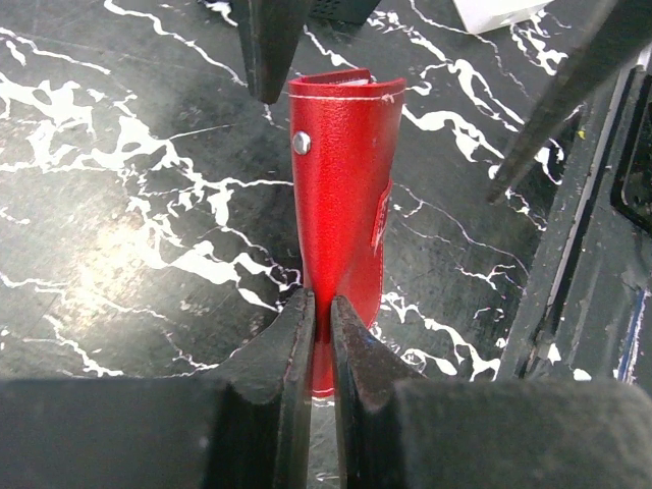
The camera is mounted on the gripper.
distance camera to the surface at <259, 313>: 22.1 centimetres.
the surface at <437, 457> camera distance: 3.0 centimetres.
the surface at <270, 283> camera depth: 22.5 centimetres.
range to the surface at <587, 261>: 30.9 centimetres.
